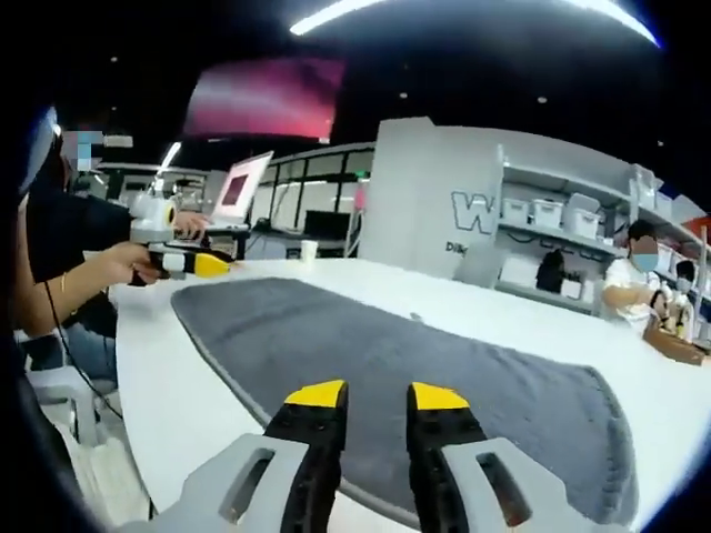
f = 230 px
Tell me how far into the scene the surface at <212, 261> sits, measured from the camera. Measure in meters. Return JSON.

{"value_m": 0.273}

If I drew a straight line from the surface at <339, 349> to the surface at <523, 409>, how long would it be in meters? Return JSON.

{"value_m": 0.230}

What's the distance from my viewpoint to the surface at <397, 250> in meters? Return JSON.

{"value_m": 2.873}

